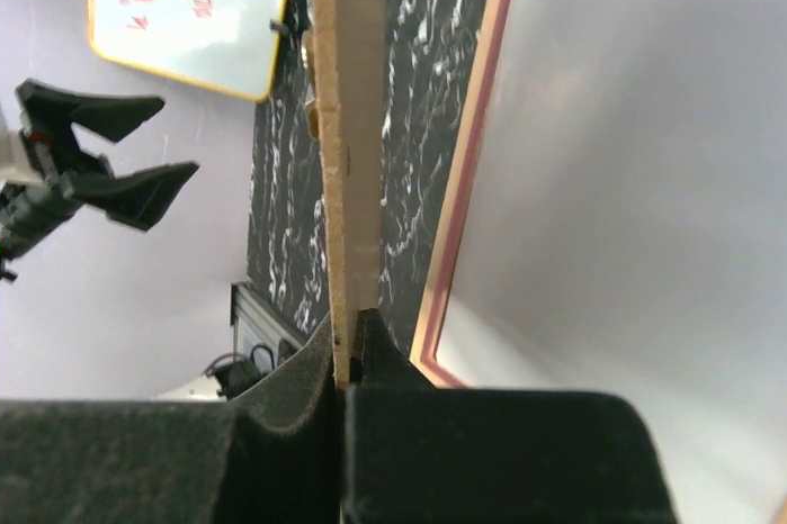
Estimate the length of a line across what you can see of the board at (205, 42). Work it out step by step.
Real size: about 28.6 cm
Edge pixels: (90, 42), (278, 42)
Size in the image = 278 - 90 = 188 px
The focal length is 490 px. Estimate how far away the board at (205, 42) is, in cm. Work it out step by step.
Depth = focal length * real size / size in the image = 490 * 28.6 / 188 = 74.5 cm
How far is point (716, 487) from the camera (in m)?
0.324
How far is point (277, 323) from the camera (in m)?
0.864
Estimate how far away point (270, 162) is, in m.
0.829
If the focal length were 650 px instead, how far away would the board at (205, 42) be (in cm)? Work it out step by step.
Depth = focal length * real size / size in the image = 650 * 28.6 / 188 = 98.9 cm
